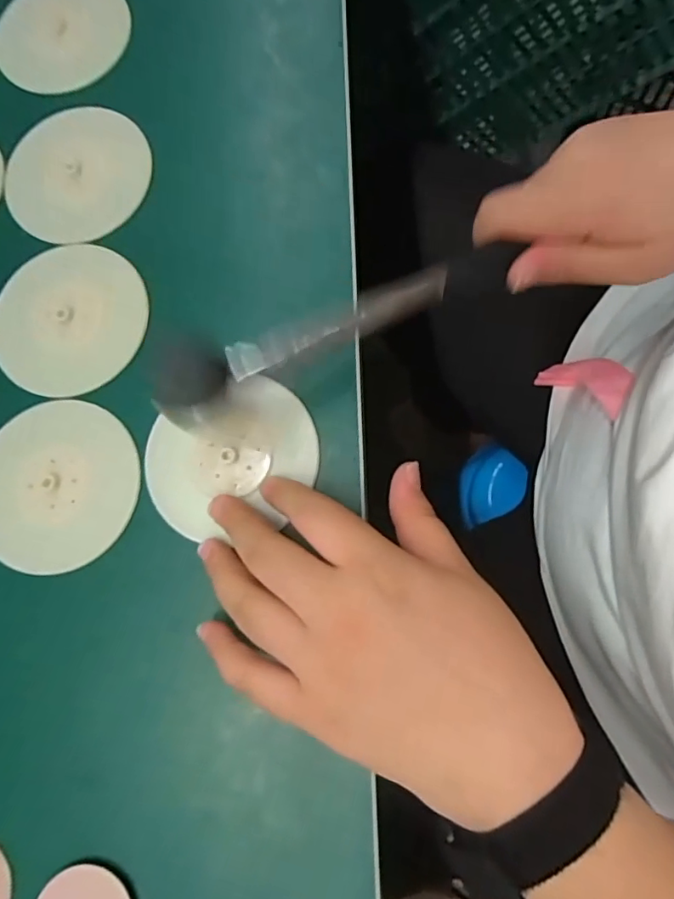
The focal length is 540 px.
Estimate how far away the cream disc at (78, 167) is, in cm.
31.4
